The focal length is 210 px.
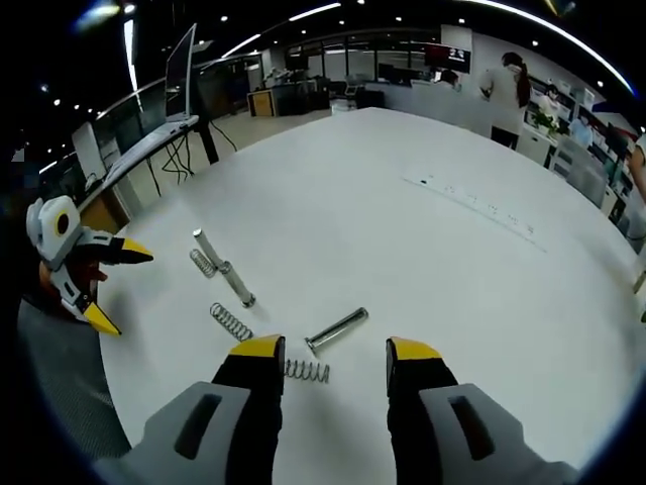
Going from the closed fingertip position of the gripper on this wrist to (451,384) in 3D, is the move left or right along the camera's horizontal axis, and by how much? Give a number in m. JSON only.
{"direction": "right", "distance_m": 0.043}

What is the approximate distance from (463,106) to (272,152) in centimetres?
100.3

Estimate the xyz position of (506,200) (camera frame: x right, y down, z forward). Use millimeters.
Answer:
(339, -90, 304)

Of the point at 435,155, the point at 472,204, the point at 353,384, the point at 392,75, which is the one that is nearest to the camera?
the point at 353,384

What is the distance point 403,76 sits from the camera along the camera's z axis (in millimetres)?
3441

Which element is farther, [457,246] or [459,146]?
[459,146]

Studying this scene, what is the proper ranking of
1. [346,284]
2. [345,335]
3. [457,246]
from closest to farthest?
[345,335] → [346,284] → [457,246]

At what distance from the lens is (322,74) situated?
14.948 feet

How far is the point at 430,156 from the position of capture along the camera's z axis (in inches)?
16.88

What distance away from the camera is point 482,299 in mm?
182

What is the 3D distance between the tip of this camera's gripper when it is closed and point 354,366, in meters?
0.049

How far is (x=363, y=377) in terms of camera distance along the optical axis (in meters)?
0.148

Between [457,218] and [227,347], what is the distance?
12.97 inches

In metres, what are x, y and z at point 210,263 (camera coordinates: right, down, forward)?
(-0.153, 0.020, 0.241)

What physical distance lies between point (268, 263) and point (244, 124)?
194.16 inches

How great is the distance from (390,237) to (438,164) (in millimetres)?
275

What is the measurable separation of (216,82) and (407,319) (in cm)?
644.4

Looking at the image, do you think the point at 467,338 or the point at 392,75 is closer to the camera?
the point at 467,338

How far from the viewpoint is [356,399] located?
0.135 meters

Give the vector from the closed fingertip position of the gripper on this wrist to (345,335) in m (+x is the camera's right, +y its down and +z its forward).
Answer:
(0.009, 0.016, 0.050)

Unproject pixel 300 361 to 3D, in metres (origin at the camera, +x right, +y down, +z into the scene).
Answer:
(-0.026, 0.096, 0.161)

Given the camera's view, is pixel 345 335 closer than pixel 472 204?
Yes

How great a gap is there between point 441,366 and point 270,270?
19.7 cm

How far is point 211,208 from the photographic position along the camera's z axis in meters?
0.332

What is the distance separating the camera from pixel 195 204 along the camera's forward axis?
1.146 feet

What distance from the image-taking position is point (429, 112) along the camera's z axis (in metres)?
0.842

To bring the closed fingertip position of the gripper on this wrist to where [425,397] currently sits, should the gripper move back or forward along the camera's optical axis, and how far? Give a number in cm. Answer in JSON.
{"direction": "back", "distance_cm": 7.1}
